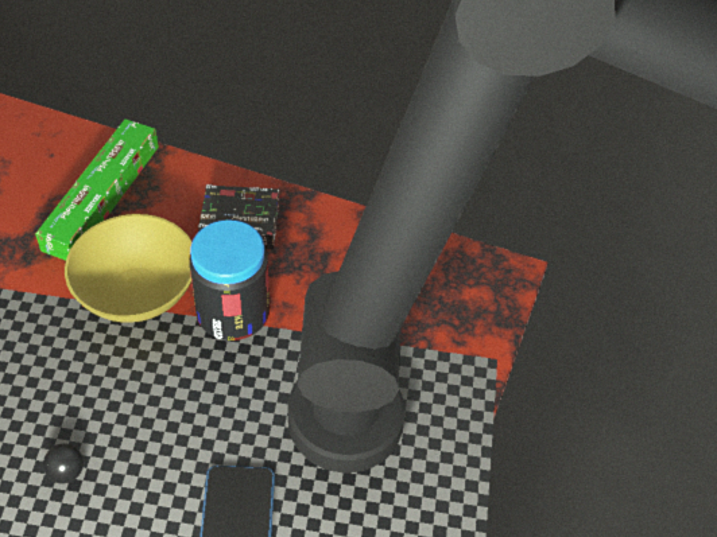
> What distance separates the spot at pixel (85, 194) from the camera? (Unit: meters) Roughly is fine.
About 1.2 m
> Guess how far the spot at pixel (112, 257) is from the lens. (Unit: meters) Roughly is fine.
About 1.2 m
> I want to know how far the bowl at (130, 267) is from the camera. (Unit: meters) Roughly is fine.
About 1.2 m
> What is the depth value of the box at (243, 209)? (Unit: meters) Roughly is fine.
About 1.2 m
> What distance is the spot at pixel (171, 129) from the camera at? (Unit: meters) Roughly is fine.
About 2.3 m
